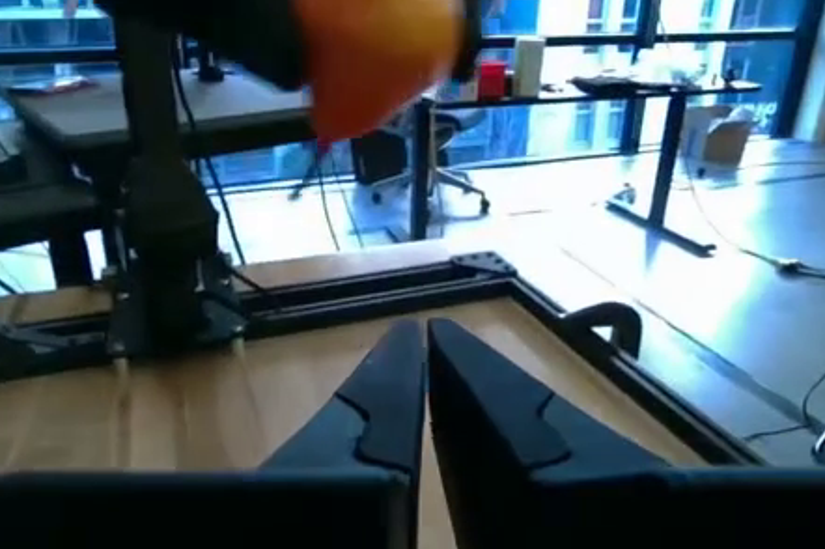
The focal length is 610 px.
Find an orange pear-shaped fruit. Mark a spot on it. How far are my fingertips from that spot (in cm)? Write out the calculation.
Where the fingertips would meet: at (432, 337), depth ≈ 10.9 cm
Orange pear-shaped fruit: at (376, 0), depth ≈ 10.0 cm
Forward = object depth - fingertip depth = 10.0 - 10.9 = -0.9 cm
Right of the fingertips ≈ -1.0 cm
Down from the fingertips ≈ -5.7 cm
Total distance = √(forward² + right² + down²) = √((-0.9)² + (-1.0)² + (-5.7)²) = 5.9 cm
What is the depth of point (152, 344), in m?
0.568
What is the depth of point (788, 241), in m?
3.172
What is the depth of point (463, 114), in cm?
358.8
